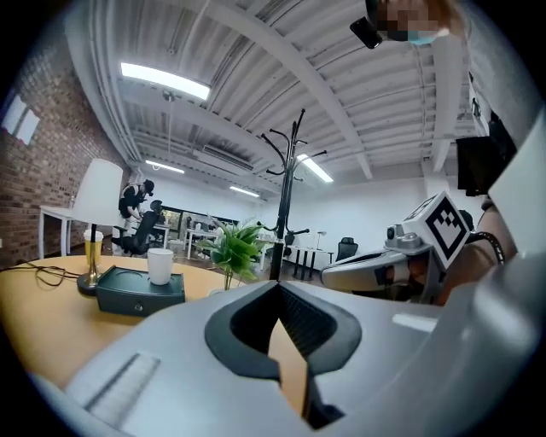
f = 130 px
How far away does the spot at pixel (227, 160) sit from the point where this was shot? Reply in plain English.
From where the picture was taken, the spot at pixel (227, 160) is about 2.98 m away.
Relative to the plant at (235, 248), how far back does the spot at pixel (291, 252) sit? Reply in plain English.
Seen from the camera, the spot at pixel (291, 252) lies further off than the plant at (235, 248) by about 4.38 m.
Which is at less depth: the spot at pixel (225, 166) or the spot at pixel (357, 162)? Reply in plain English.
In the depth comparison of the spot at pixel (225, 166) and the spot at pixel (357, 162), the closer one is the spot at pixel (357, 162).
What's the depth of the spot at pixel (327, 224) in this frame? Reply in plain English.
Looking through the camera, the spot at pixel (327, 224) is about 3.69 m away.
In three-dimensional space, how far apart are the plant at (235, 248) and the spot at pixel (357, 162)? Reply in plain English.
Taking depth into account, the plant at (235, 248) and the spot at pixel (357, 162) are 3.68 m apart.
Estimate how far the spot at pixel (352, 160) lies from the spot at pixel (227, 160) in the physical scene. Reply in plain English.
The 3D distance between the spot at pixel (227, 160) and the spot at pixel (352, 160) comes to 3.14 m.
distance from camera to the spot at pixel (369, 186)? Reply in plain English.
The depth at the spot at pixel (369, 186) is 2.93 m.
